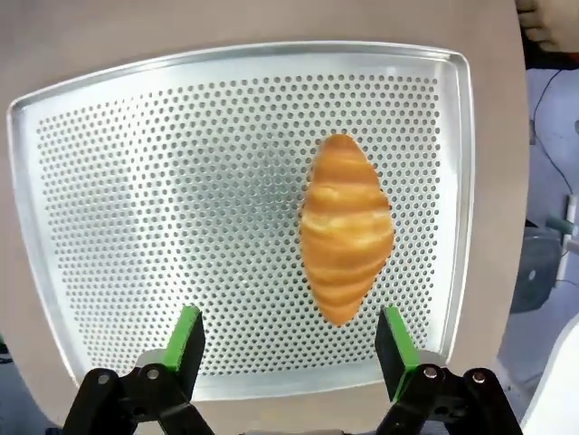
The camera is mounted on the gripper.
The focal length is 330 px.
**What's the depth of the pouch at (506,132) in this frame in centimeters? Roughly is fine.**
not in view

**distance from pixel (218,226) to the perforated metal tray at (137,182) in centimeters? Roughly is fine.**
8

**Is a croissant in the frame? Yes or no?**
yes

